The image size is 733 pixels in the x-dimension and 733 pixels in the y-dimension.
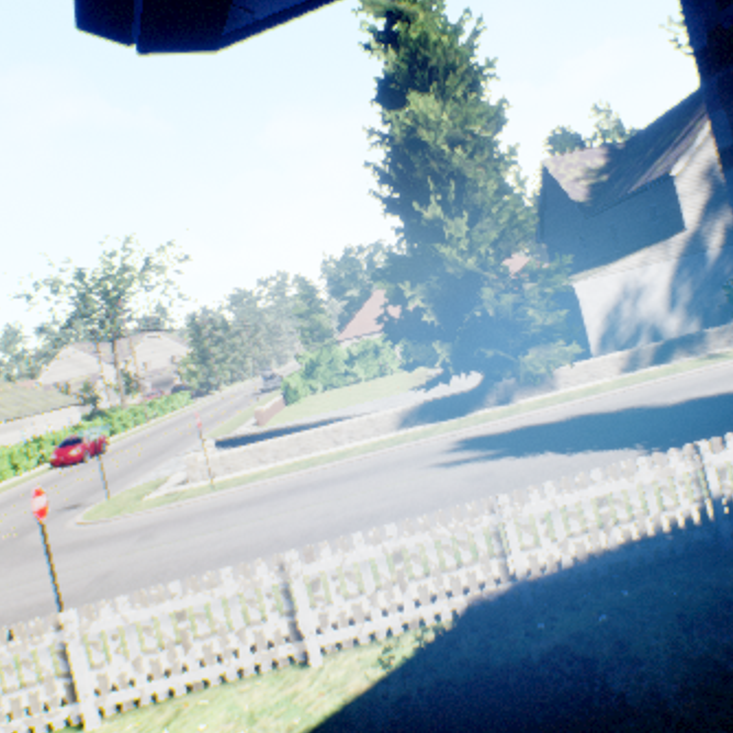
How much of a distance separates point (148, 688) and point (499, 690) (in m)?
4.06

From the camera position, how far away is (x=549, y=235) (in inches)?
1787

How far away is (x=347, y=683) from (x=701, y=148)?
26.4 metres

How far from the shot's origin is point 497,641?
7697 mm

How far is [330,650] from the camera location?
8.43 metres

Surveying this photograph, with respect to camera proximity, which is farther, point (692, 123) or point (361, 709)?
point (692, 123)

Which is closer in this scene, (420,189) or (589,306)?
(420,189)

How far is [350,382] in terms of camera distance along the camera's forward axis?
181 feet

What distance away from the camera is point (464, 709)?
649 centimetres

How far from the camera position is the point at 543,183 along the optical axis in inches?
1681

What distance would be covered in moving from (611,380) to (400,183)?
9.73 metres

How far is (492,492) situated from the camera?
13.5 m

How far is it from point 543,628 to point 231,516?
1108 cm

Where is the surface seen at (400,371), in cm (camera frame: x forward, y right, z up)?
(5420, 280, -18)

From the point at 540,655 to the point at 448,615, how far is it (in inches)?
57.5

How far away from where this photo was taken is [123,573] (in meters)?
14.8

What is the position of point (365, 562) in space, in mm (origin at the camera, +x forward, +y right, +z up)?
(8384, 26, -2218)

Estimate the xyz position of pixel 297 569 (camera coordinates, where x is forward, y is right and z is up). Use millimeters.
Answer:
(8292, -742, -2246)

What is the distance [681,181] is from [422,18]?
12.3m

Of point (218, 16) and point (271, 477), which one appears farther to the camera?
point (271, 477)

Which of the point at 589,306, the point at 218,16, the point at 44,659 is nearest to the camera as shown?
the point at 218,16

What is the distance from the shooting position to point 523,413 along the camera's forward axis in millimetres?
20741

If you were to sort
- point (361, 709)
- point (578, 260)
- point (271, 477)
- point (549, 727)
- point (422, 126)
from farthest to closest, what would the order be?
point (578, 260) → point (422, 126) → point (271, 477) → point (361, 709) → point (549, 727)
